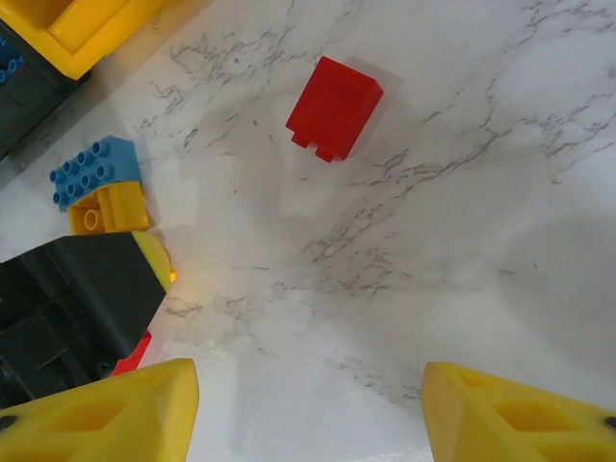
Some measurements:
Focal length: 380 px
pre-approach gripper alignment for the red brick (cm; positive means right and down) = 1.1, -5.1
